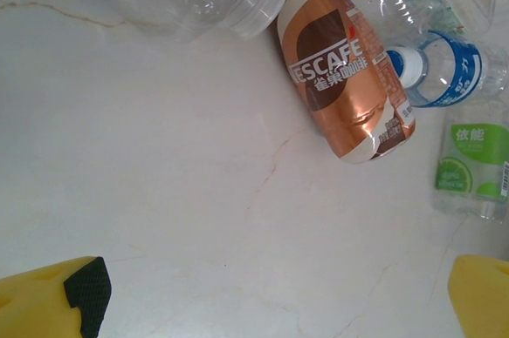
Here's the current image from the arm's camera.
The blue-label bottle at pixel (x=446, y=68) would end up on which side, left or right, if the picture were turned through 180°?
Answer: Left
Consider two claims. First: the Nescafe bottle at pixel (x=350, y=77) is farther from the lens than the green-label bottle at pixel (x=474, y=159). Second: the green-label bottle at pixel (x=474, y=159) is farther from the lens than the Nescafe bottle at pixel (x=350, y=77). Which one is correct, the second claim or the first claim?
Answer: The second claim
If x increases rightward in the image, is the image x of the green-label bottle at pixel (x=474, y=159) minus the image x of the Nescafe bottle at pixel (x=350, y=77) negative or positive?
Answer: Positive
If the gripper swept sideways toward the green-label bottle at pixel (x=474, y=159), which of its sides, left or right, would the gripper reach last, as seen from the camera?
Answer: Right
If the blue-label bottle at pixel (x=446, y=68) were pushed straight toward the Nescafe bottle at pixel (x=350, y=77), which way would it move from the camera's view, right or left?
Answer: Left
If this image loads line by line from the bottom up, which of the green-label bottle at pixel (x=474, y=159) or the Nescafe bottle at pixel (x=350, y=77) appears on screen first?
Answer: The green-label bottle
